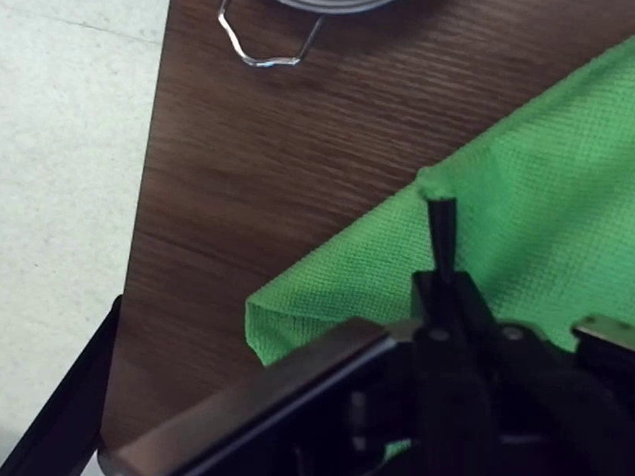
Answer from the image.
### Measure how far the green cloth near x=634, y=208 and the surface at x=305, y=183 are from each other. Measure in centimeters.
12.7 centimeters

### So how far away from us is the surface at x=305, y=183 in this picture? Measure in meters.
0.245 meters

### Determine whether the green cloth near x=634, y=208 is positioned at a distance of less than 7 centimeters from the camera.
No

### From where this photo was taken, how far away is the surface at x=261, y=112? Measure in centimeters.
24.4 centimeters

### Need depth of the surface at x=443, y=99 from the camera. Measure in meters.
0.220 meters

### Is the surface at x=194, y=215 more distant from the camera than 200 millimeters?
Yes

